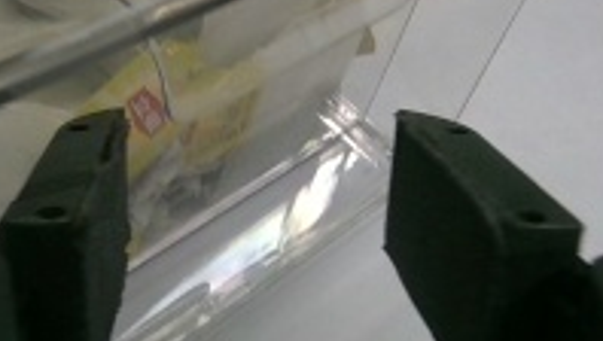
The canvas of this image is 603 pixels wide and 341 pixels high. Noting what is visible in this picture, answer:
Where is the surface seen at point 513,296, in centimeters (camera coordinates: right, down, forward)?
(2.2, 1.4, 7.7)

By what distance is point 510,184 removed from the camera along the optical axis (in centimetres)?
8.4

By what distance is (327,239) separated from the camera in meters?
0.195

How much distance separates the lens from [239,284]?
17.9 centimetres

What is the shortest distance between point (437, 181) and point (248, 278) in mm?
101

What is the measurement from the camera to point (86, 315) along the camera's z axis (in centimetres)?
7.0

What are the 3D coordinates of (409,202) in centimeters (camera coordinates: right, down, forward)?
(1.5, 0.4, 9.8)

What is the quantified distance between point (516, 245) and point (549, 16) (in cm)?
23.5

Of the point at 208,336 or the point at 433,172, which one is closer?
the point at 433,172

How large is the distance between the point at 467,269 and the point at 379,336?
10.3 cm

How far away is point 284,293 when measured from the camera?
0.595 feet

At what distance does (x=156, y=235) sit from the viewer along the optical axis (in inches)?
6.90

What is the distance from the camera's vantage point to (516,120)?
24.2 cm

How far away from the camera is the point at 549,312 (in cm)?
7.9

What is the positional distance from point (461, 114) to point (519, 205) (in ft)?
0.534

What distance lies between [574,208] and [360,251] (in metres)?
0.073

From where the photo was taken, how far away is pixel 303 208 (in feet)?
0.655

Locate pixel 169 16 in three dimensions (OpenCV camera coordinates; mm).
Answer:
(-14, -17, 69)

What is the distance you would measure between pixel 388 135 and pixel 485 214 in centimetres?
14.5
